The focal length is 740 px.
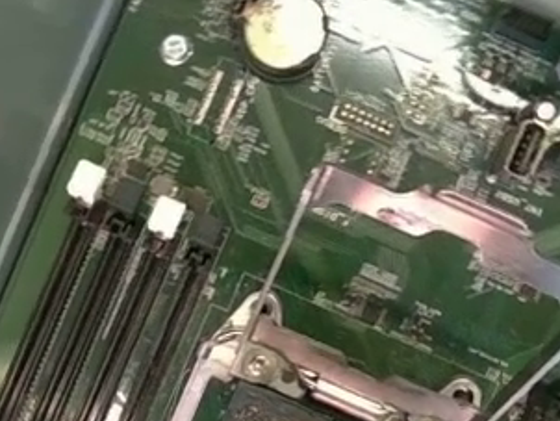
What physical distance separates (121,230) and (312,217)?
0.048 metres

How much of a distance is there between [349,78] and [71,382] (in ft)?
0.343

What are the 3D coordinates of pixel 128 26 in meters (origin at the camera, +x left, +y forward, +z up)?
(0.039, 0.192, 0.047)

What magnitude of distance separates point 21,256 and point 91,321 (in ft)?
0.083

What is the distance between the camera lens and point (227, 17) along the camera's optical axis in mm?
193

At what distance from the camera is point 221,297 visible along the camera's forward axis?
0.615 ft

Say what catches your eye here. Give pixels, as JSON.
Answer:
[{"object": "cpu cover", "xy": [457, 245]}]

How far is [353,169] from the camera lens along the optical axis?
0.190 meters

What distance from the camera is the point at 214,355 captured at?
0.185m

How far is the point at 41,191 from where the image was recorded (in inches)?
7.40

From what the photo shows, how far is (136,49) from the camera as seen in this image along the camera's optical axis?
192 mm

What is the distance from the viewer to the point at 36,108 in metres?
0.171

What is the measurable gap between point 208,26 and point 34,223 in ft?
0.221

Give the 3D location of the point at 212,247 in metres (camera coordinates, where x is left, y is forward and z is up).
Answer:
(0.016, 0.174, -0.009)

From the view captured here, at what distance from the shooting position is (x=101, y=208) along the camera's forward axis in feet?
0.583
